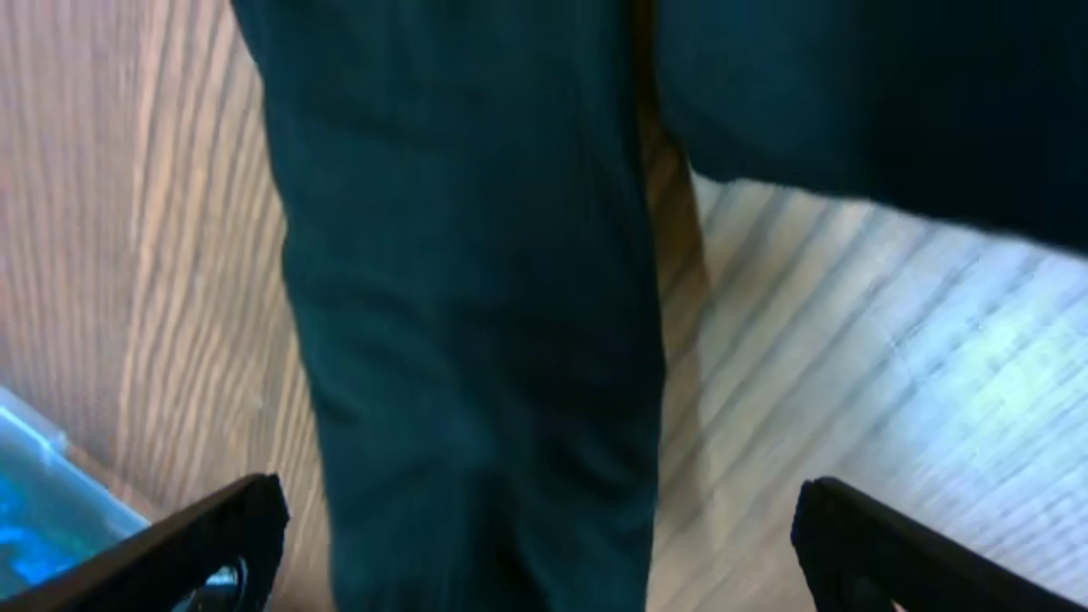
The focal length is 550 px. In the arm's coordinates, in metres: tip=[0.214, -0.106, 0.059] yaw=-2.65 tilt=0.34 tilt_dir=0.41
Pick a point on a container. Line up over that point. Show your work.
Container: pixel (34, 493)
Where the gripper would land: (597, 385)
Error right in the image ≈ -0.303 m
Error up in the image ≈ -0.140 m
Image right, in the arm's axes = (cos(yaw), sin(yaw)) = (cos(-2.65), sin(-2.65)) = (-0.882, -0.472)
Image up, in the arm's axes = (-sin(yaw), cos(yaw)) = (0.472, -0.882)
Move = error right × image right + error up × image up = -0.303 × (-0.882, -0.472) + (-0.140) × (0.472, -0.882) = (0.201, 0.266) m
Target = tip + move = (0.214, -0.106) + (0.201, 0.266) = (0.415, 0.160) m
Distance to move = √(0.201² + 0.266²) = 0.333 m
Lined up before moving (within 0.02 m)? 0.333 ≥ 0.02, so no
